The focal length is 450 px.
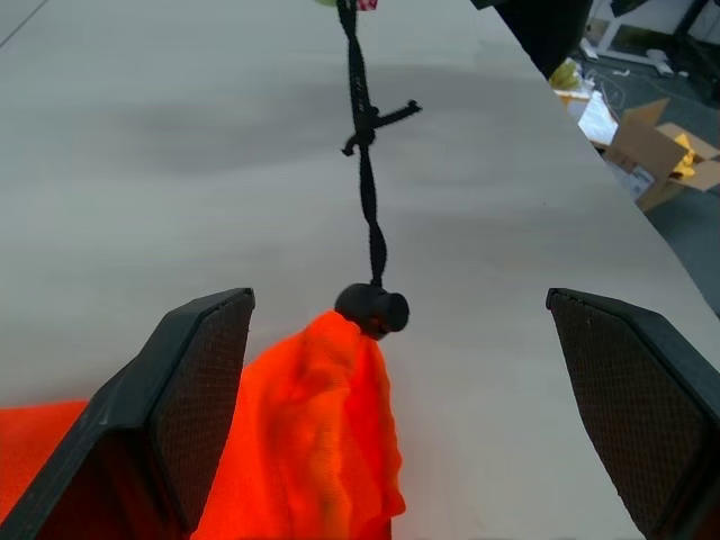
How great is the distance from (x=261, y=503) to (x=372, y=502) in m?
0.031

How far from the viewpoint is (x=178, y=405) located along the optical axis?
6.4 cm

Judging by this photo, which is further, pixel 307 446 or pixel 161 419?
pixel 307 446

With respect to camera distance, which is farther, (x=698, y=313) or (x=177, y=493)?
(x=698, y=313)

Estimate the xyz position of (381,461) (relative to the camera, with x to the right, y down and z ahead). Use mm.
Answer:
(6, 55, 127)

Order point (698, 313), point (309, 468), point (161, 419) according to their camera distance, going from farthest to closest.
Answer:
point (698, 313), point (309, 468), point (161, 419)

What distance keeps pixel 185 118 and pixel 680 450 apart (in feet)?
0.833

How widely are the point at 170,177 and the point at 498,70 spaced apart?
262 mm

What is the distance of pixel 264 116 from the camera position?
253mm

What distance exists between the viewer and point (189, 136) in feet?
0.761

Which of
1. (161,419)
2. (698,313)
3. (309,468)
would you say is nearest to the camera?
(161,419)

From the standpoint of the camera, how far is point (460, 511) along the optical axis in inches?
5.06

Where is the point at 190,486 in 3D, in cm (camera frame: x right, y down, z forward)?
(-2.6, 3.3, 6.7)

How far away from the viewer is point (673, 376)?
0.063 meters

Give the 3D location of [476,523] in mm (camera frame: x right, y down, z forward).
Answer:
(33, 73, 127)

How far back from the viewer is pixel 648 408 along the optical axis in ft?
0.224

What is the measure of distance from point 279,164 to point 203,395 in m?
0.172

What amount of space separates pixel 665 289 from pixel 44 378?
0.257 meters

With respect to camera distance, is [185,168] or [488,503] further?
[185,168]

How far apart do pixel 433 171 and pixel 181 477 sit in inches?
8.16

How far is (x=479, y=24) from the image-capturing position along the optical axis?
400mm

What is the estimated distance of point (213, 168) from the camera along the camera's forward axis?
8.59 inches

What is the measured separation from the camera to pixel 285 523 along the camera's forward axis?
0.118 metres
